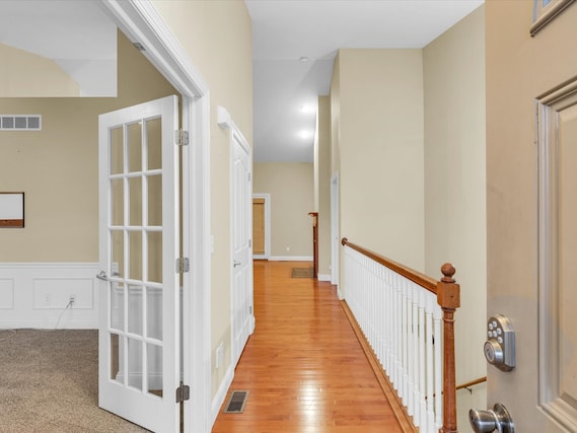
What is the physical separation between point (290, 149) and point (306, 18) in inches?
214

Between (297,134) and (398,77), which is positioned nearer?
(398,77)

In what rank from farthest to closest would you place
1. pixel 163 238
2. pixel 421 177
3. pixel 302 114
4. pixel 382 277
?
pixel 302 114
pixel 421 177
pixel 382 277
pixel 163 238

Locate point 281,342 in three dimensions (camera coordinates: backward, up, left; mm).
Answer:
(-3405, -1281, 71)

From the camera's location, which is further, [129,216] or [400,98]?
[400,98]

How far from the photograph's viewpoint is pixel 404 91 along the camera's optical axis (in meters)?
4.83

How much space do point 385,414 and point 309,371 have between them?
2.46 ft

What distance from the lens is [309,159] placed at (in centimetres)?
1023

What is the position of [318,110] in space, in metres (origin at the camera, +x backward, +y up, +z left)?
(-6.58, 2.10, -0.60)

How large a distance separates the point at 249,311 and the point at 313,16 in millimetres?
3500

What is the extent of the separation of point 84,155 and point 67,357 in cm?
209

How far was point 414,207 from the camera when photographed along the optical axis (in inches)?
191

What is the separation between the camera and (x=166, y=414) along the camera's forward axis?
188 cm

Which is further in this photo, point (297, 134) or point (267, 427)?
point (297, 134)

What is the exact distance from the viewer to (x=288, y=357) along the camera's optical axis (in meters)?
3.03

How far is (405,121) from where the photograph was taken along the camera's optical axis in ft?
15.9

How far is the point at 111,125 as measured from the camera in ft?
7.03

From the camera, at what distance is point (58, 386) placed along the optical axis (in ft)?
8.25

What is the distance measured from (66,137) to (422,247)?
4.75 meters

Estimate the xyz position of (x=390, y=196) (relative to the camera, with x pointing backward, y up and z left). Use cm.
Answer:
(-484, 29, -149)

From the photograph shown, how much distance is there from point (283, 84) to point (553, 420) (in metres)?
6.07

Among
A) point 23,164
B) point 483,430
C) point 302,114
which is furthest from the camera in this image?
point 302,114

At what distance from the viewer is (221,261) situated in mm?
2382
